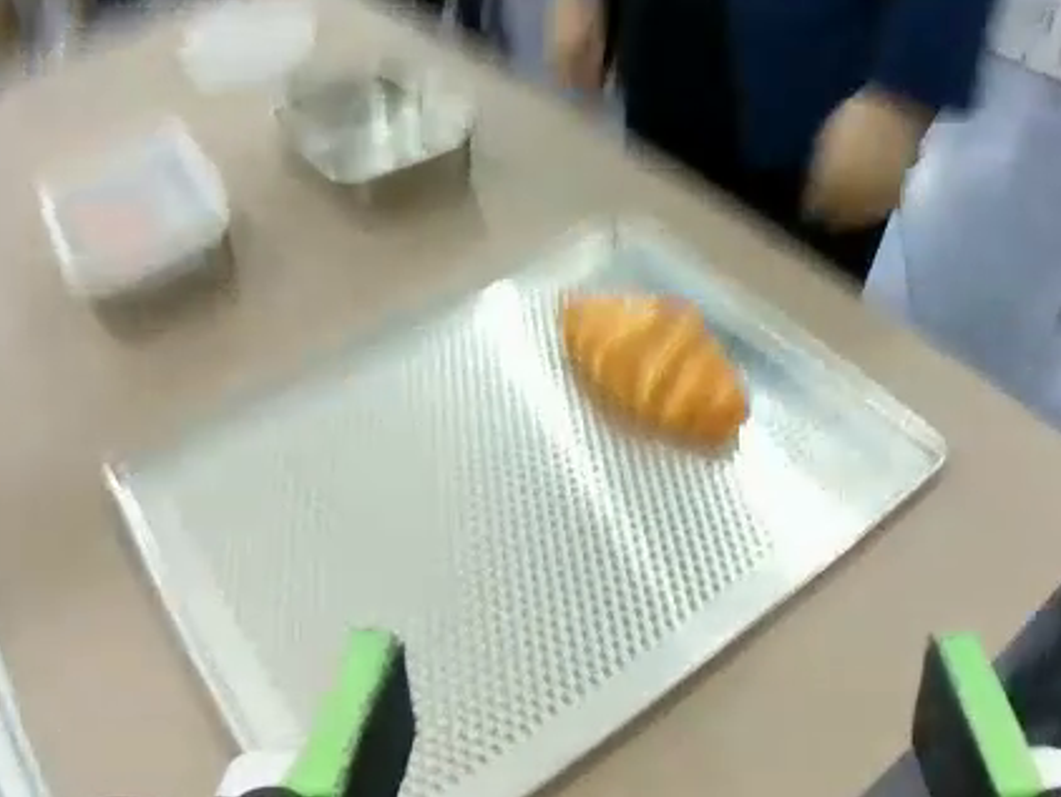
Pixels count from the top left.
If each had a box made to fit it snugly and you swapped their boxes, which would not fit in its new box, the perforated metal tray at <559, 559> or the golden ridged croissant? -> the perforated metal tray
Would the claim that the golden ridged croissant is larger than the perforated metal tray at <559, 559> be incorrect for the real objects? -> yes
